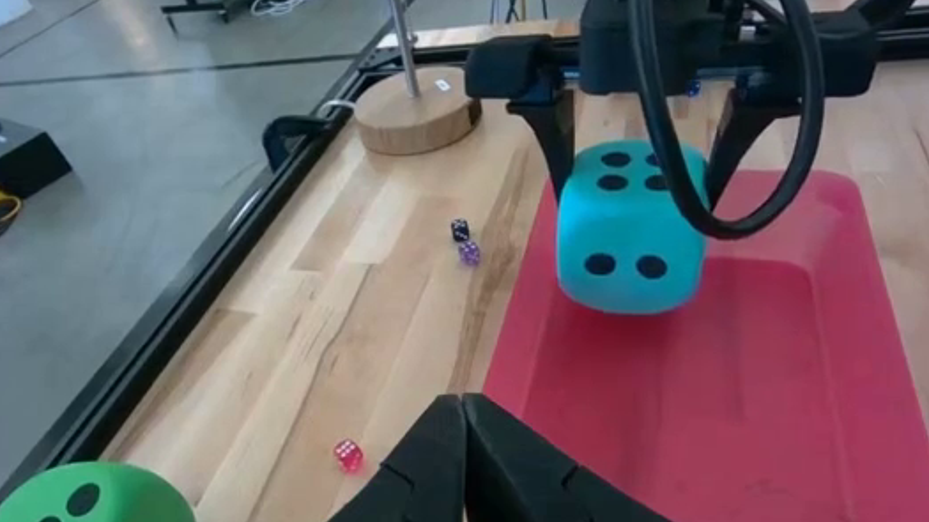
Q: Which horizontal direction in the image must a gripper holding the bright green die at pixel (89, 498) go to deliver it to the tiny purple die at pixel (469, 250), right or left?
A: right
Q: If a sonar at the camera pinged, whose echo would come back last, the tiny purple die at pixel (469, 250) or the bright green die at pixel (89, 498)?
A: the tiny purple die
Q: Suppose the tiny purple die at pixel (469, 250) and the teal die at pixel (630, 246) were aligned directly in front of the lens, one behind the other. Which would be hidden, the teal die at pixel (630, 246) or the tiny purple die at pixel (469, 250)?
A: the tiny purple die
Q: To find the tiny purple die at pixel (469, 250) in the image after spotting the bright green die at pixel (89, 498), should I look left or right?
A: right
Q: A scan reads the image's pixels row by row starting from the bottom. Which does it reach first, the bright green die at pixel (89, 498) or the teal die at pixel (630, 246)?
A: the bright green die
